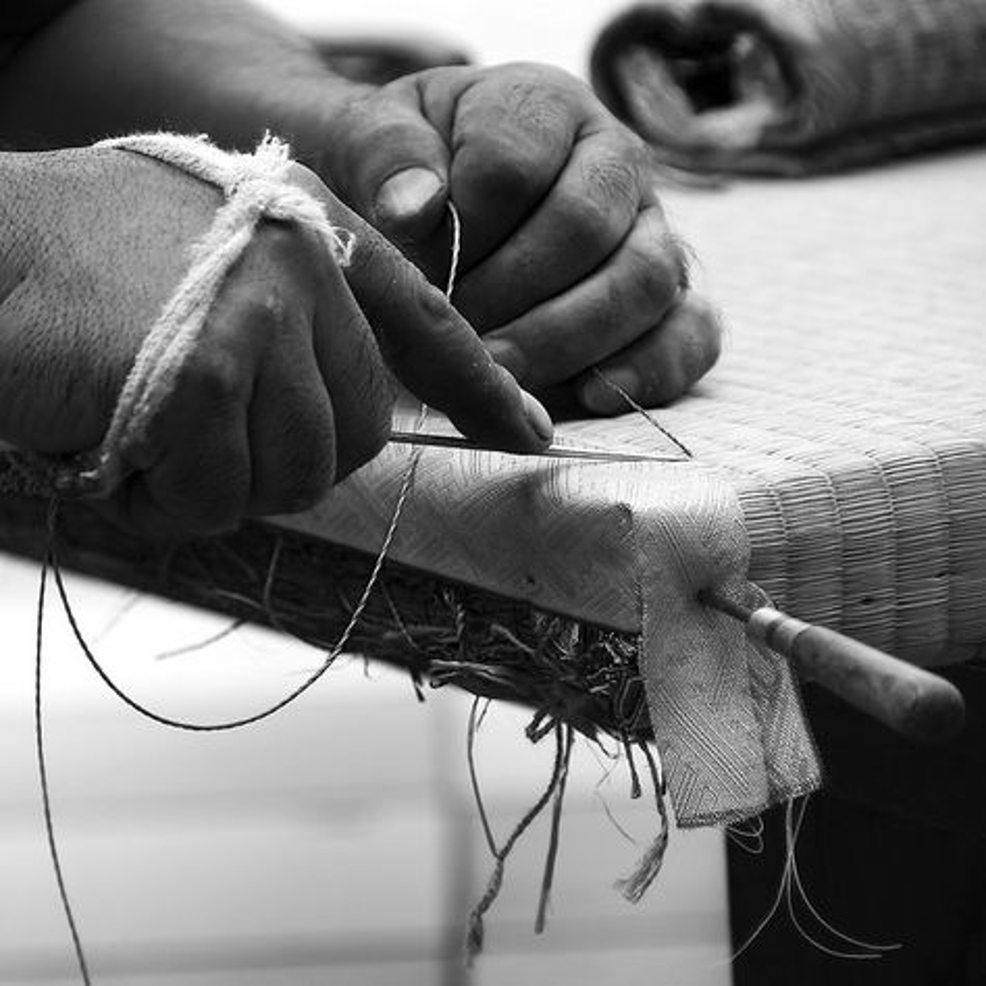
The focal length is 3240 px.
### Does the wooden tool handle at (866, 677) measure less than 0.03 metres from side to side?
Yes.

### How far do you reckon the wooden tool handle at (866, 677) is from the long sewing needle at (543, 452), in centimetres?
Roughly 16.8 centimetres.

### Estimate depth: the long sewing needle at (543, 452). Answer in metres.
Roughly 0.928 metres.

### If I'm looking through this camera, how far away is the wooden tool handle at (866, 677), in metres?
Roughly 0.790 metres.

